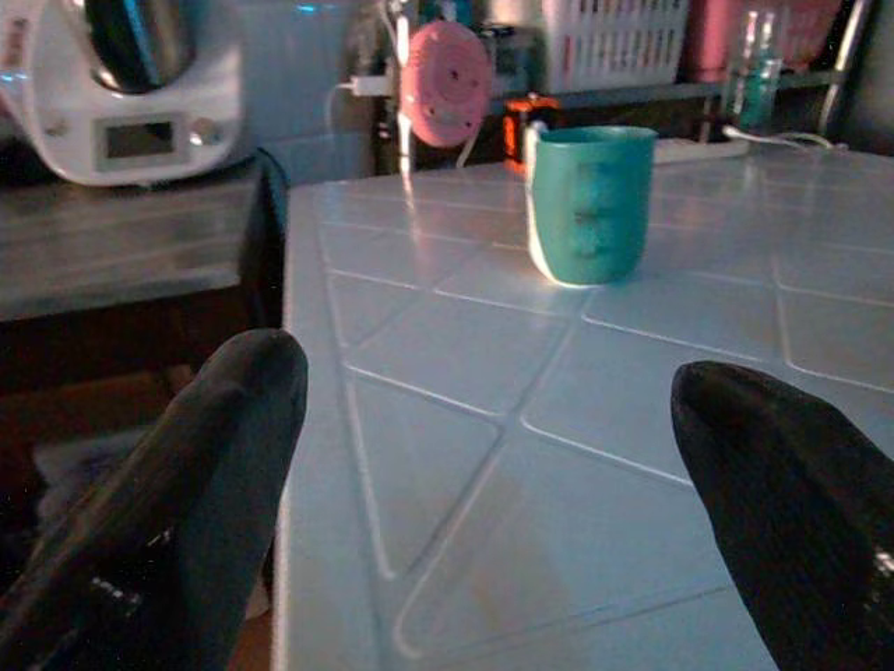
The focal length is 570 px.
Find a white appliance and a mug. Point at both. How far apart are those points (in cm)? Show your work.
White appliance: pixel (159, 118), depth: about 78.1 cm
Mug: pixel (588, 182), depth: about 33.1 cm
Offset in the image plane: about 52.8 cm
Depth offset = 78.1 - 33.1 = 45.0 cm
Distance = sqrt(offset in the image plane^2 + depth offset^2) = sqrt(52.8^2 + 45.0^2) = 69.4 cm
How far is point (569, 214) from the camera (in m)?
0.345
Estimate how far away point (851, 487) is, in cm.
6.2
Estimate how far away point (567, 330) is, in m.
0.326
